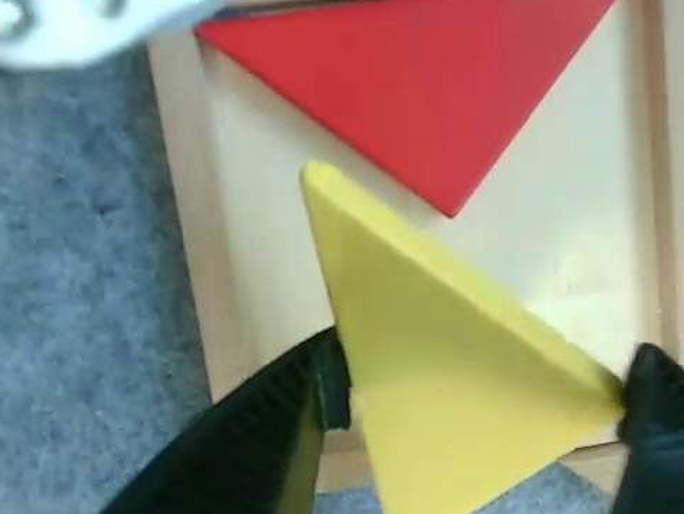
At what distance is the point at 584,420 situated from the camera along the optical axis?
0.344 feet

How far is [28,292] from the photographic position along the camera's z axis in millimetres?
152

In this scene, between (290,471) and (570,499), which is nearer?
(290,471)

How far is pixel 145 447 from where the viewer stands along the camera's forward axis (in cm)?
16.0

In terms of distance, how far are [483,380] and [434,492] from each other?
1.25 inches

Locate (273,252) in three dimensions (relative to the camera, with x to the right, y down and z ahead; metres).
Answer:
(-0.016, -0.001, 0.148)

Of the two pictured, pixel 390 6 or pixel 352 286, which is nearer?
pixel 352 286

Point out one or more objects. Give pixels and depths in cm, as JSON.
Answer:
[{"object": "square wooden tray", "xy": [190, 245], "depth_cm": 14.3}, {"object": "big red triangle", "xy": [428, 61], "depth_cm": 13.4}, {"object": "large yellow triangle", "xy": [456, 372], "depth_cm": 10.7}]

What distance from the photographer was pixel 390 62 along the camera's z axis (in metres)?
0.134

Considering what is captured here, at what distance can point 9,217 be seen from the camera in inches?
5.85

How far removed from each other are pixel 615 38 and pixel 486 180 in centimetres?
4.5

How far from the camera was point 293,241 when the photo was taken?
14.8 cm

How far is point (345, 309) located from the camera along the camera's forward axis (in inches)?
4.21

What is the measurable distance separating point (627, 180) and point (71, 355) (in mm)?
137

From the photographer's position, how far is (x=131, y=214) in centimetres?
14.9

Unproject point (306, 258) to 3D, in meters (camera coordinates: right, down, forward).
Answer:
(-0.008, 0.000, 0.149)

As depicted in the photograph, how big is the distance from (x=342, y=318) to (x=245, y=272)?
47 millimetres
